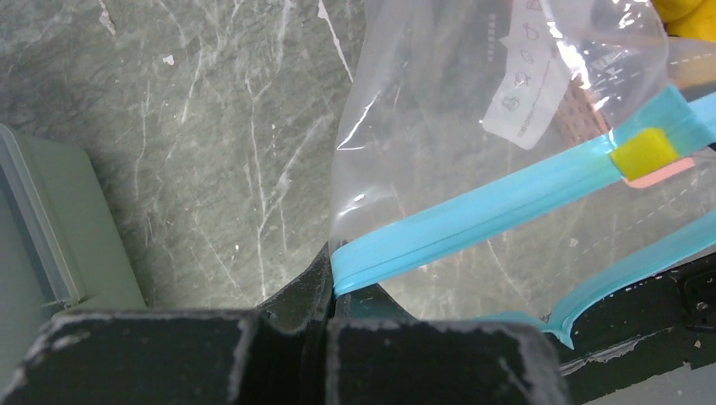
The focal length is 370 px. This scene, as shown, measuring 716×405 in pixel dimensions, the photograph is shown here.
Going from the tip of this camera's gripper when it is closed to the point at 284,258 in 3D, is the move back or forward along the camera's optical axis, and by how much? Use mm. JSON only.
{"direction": "forward", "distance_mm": 272}

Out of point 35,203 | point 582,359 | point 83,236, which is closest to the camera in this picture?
point 35,203

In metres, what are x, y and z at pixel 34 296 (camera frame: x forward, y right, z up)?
(0.294, -0.263, -0.075)

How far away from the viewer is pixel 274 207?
41.6 cm

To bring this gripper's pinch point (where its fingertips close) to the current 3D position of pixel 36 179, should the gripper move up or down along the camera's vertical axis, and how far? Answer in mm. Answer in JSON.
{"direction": "up", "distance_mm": 39}

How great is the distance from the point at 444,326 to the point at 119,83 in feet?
1.582

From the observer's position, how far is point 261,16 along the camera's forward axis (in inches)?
15.64

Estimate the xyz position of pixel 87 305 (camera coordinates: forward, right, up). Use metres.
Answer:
(0.319, -0.238, -0.089)

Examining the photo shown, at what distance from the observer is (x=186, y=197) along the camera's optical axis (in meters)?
0.415

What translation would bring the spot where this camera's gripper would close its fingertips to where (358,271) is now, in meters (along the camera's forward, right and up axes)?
(-0.046, 0.006, -0.001)

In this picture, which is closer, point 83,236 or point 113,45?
point 83,236

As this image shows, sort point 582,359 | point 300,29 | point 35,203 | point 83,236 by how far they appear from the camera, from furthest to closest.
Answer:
point 582,359 → point 300,29 → point 83,236 → point 35,203

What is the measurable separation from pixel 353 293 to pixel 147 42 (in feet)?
1.426

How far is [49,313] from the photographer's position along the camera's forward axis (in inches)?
11.74

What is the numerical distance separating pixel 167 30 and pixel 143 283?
288 mm

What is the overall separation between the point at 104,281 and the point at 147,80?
220 millimetres

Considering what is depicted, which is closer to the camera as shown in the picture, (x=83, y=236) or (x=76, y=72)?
(x=83, y=236)

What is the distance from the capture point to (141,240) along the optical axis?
0.418 m

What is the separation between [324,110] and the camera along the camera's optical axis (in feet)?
1.335

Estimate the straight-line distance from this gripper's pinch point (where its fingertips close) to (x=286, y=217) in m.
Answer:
0.278

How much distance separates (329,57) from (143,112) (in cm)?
21.8

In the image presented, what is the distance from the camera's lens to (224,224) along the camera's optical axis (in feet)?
1.370

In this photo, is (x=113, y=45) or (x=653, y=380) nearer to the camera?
(x=113, y=45)

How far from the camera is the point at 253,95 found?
1.328 feet

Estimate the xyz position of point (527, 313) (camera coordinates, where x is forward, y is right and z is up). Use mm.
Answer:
(428, 201, -128)

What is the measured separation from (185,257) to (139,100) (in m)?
0.184

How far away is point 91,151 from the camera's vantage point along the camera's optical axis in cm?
40.9
